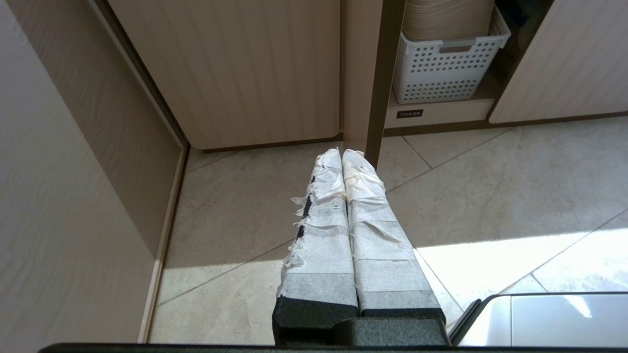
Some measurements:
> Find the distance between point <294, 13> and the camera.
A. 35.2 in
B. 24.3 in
B.
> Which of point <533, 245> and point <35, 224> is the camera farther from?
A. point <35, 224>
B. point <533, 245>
B.
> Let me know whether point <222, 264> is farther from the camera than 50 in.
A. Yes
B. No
B.
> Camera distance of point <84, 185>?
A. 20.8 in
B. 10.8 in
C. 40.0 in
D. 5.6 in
A.
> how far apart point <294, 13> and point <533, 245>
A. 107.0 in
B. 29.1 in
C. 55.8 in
B.
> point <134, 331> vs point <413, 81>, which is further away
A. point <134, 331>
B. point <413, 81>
B.
